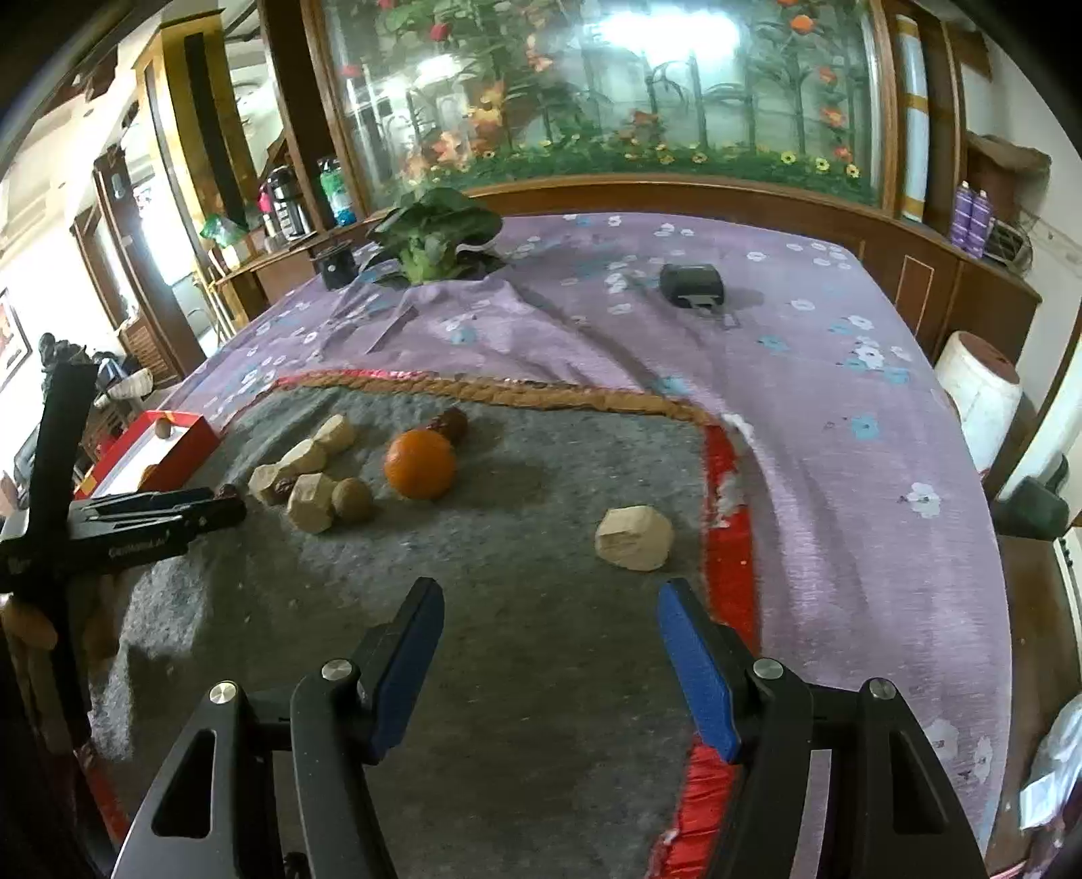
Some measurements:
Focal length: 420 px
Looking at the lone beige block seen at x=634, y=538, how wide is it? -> 2.9cm
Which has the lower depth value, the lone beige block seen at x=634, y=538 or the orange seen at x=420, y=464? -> The lone beige block
